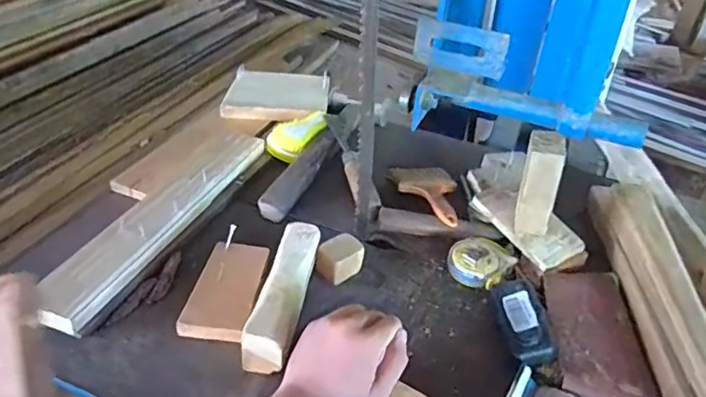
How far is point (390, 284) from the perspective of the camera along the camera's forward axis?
2.238ft

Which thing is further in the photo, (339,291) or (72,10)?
(72,10)

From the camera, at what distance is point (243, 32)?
7.180 feet

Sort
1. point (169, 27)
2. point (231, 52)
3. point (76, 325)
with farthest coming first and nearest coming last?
point (231, 52) > point (169, 27) > point (76, 325)

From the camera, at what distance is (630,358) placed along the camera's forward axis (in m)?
0.60

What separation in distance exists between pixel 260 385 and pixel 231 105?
52.5 cm

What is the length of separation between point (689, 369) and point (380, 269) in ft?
1.10

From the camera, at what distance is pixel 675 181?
224.3 cm

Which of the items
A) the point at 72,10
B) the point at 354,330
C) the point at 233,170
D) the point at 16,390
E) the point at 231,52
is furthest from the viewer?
the point at 231,52

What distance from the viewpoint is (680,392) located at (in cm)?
55.3

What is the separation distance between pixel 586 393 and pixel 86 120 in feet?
5.03

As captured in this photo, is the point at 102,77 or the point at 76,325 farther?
the point at 102,77

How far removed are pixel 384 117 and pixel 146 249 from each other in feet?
1.53

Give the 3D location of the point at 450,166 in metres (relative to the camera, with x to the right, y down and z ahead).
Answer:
(0.171, -0.057, 0.986)

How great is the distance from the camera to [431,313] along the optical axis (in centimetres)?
64.9

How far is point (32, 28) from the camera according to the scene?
155.0 cm

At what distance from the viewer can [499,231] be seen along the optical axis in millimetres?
732

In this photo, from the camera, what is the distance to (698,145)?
238.6 cm

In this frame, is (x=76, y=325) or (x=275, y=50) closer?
(x=76, y=325)

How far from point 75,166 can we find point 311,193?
107.3cm

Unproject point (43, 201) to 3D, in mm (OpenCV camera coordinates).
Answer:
(-818, 7, 1495)

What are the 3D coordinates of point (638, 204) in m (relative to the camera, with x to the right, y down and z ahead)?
(0.353, 0.007, 0.698)

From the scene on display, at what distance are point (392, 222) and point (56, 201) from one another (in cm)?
114.7
